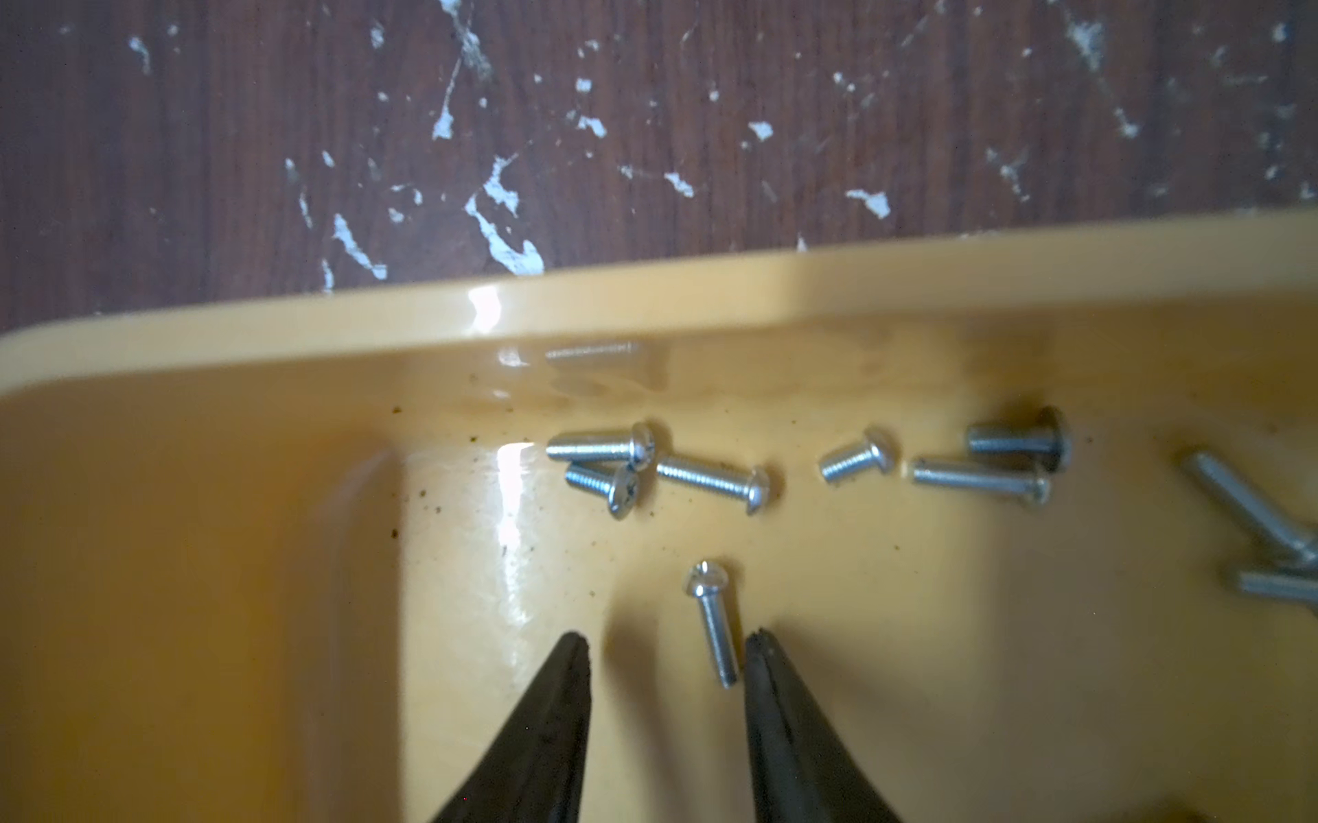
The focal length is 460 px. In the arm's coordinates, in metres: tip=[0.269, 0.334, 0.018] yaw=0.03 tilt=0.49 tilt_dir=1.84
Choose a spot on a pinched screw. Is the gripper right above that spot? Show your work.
Pinched screw: pixel (587, 447)
Going straight down, the gripper lands at: (666, 647)
Offset right in the picture ≈ -0.018 m
Offset up in the picture ≈ 0.042 m
Picture right, in the arm's axes = (cos(yaw), sin(yaw)) = (cos(0.03), sin(0.03)) = (1.000, 0.030)
Picture up, in the arm's axes = (-sin(yaw), cos(yaw)) = (-0.030, 1.000)
Move = offset right × picture right + offset up × picture up = -0.018 × (1.000, 0.030) + 0.042 × (-0.030, 1.000) = (-0.019, 0.041) m
New position = tip + move = (0.269, 0.334) + (-0.019, 0.041) = (0.250, 0.375) m
Distance to move = √((-0.019)² + 0.041²) = 0.045 m
Lined up (within 0.02 m)? 0.045 ≥ 0.02, so no
